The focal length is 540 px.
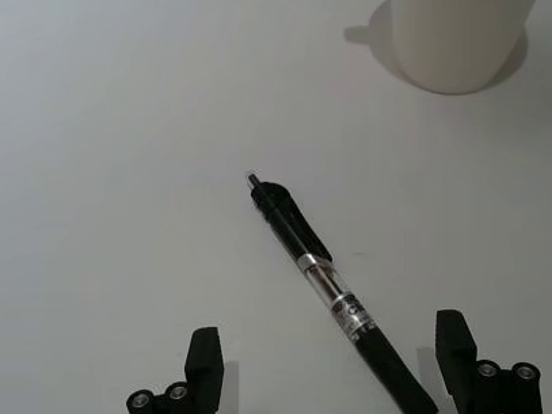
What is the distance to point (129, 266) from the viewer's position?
0.921 feet

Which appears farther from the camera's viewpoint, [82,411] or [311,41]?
[311,41]

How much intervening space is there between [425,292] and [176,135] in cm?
16.5

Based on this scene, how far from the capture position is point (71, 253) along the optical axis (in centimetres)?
28.3

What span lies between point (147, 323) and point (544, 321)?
193 millimetres

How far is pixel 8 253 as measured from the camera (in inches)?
11.18

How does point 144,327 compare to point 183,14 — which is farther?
point 183,14

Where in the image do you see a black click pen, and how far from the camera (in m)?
(338, 300), 0.254 m

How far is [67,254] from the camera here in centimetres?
28.3

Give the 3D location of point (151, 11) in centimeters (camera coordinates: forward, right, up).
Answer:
(36.7, -8.7, 13.6)

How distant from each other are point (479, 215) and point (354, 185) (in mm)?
68

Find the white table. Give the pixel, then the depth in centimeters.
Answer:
[73,181], 30.2 centimeters

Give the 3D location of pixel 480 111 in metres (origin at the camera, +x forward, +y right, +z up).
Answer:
(0.310, 0.122, 0.057)

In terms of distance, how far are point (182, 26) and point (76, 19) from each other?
74 mm

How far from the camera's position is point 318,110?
0.319 metres

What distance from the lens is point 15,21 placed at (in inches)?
14.40

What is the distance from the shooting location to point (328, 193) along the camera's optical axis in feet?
0.955

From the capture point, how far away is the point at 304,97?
32.5 centimetres
